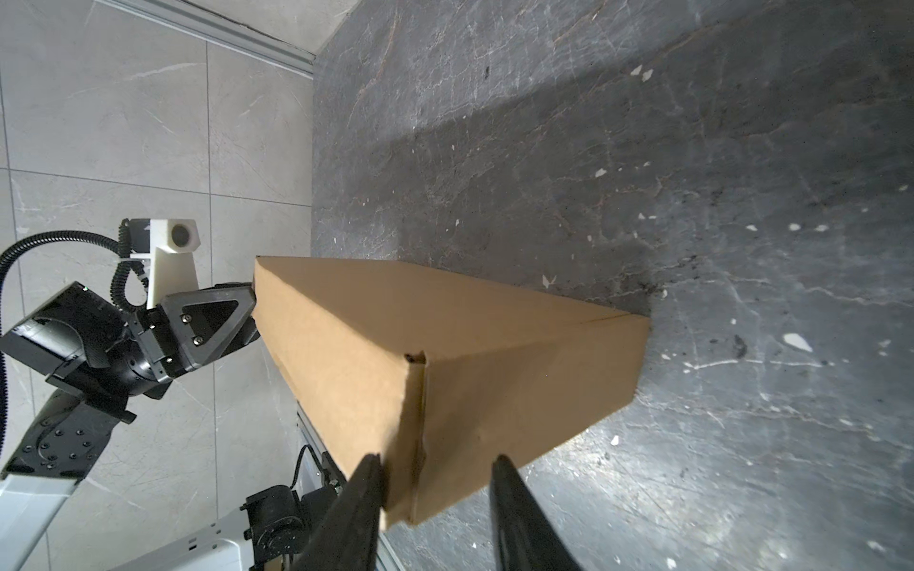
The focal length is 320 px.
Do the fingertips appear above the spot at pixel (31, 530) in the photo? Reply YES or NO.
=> YES
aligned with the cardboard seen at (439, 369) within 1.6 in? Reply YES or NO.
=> YES
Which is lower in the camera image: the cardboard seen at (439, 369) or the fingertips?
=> the fingertips
